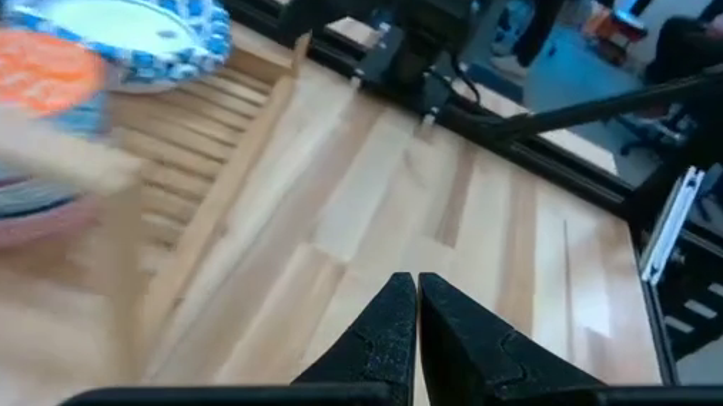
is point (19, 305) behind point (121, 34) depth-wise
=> nope
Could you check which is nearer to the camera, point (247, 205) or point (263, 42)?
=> point (247, 205)
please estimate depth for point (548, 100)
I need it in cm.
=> 309.3
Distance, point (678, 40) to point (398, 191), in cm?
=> 344.1
